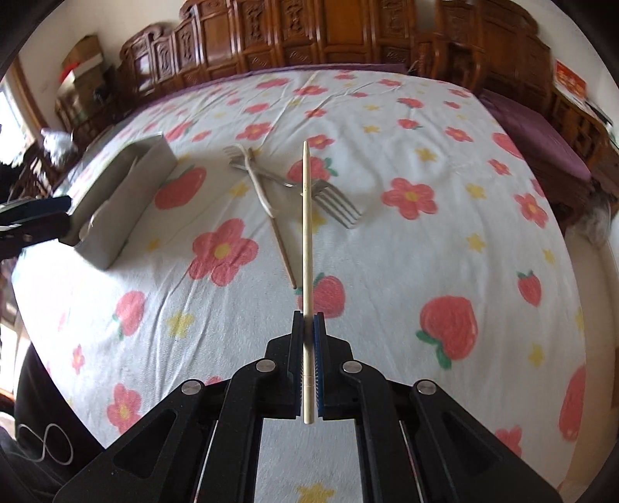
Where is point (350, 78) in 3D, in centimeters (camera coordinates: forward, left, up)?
(41.5, -9.5, 41.0)

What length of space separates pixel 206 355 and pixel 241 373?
103 millimetres

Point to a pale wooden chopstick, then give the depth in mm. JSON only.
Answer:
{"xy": [306, 232], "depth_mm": 158}

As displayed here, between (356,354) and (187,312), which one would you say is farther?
(187,312)

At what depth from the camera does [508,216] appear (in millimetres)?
183

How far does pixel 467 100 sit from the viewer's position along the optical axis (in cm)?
34.6

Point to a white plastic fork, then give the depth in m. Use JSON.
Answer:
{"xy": [252, 174], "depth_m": 0.249}

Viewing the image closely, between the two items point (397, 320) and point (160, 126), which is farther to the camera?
point (160, 126)

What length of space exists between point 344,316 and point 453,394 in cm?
9.8

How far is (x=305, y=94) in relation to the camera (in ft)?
1.225

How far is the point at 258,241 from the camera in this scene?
202mm

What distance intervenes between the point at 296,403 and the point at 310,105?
412mm

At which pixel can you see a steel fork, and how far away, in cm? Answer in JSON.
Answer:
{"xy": [333, 197], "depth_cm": 20.1}

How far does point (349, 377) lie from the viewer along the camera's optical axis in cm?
7.3

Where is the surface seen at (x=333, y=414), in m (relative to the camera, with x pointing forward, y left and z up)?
(0.066, -0.008, -0.050)

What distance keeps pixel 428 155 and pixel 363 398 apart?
0.908ft

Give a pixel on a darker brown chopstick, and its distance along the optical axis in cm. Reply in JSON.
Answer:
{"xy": [282, 252], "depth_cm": 19.2}

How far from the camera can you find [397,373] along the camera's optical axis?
13.5 centimetres

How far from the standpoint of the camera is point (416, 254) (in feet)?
0.580

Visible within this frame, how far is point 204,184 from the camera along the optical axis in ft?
0.851

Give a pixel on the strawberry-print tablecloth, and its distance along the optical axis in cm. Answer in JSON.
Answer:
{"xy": [387, 271], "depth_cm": 17.3}

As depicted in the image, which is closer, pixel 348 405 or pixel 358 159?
pixel 348 405
